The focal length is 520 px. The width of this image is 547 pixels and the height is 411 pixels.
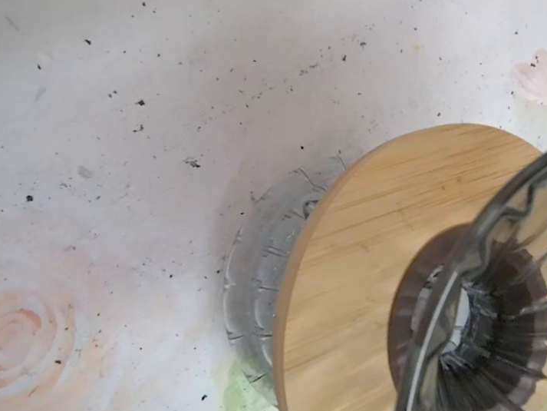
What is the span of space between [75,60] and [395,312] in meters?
0.161

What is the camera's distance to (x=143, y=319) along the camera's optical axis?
0.238 m

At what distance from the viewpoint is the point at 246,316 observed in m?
0.247

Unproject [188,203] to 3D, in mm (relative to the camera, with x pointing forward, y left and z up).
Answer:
(241, 33, 2)

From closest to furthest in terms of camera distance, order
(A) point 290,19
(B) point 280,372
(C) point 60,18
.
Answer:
(B) point 280,372 → (C) point 60,18 → (A) point 290,19

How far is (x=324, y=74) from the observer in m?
0.254

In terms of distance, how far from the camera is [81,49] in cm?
23.1

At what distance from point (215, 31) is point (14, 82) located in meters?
0.076

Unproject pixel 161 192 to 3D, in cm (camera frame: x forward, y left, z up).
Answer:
(23.9, 4.3, 0.6)

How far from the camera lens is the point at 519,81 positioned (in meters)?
0.283

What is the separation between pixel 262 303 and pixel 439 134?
127mm

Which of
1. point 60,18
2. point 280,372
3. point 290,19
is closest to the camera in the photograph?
point 280,372

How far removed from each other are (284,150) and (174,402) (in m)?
0.109

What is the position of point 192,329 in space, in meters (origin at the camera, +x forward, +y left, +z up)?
(0.242, 0.031, -0.048)

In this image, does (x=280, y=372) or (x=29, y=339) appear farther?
(x=29, y=339)

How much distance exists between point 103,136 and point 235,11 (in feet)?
0.247

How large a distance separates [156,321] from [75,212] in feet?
0.169

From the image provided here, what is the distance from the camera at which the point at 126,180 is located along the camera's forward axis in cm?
23.6

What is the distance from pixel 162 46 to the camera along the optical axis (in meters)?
0.238

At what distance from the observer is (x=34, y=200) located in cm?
22.9

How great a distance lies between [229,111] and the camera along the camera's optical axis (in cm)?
24.4

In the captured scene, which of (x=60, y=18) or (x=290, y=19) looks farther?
(x=290, y=19)
